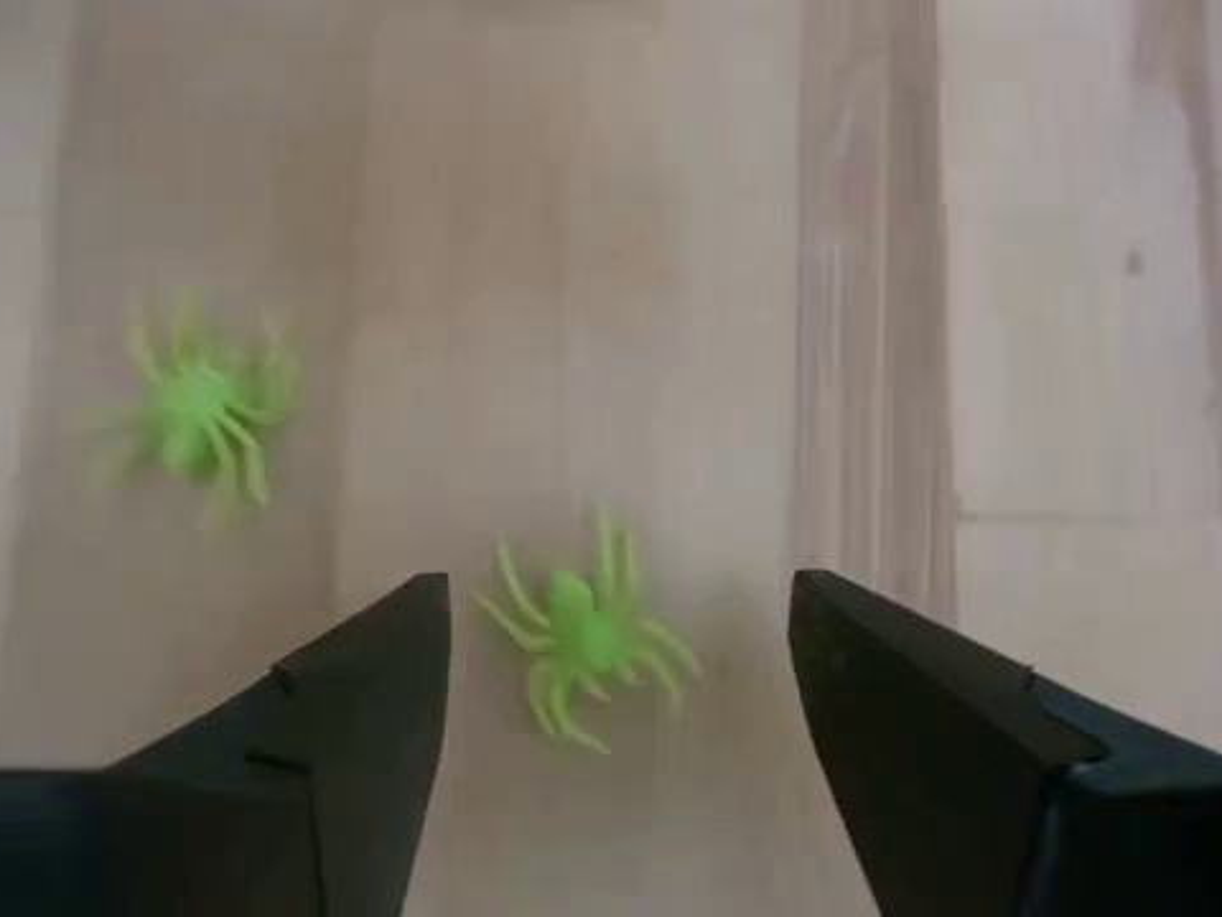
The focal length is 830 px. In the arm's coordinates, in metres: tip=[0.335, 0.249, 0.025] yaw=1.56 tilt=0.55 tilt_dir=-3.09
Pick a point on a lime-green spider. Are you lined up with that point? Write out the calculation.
Lime-green spider: at (589, 638)
Spot straight below the gripper: (601, 609)
Gap right in the image: about -0.003 m
Gap up in the image: about -0.005 m
Image right, in the arm's axes = (cos(yaw), sin(yaw)) = (cos(1.56), sin(1.56)) = (0.011, 1.000)
Image up, in the arm's axes = (-sin(yaw), cos(yaw)) = (-1.000, 0.011)
Move = gap right * image right + gap up * image up = -0.003 * (0.011, 1.000) + (-0.005) * (-1.000, 0.011) = (0.005, -0.003) m
Target = tip + move = (0.335, 0.249) + (0.005, -0.003) = (0.340, 0.246) m
Length of the move = sqrt(0.005^2 + (-0.003)^2) = 0.006 m
Lined up (within 0.02 m)? 0.006 < 0.02, so yes
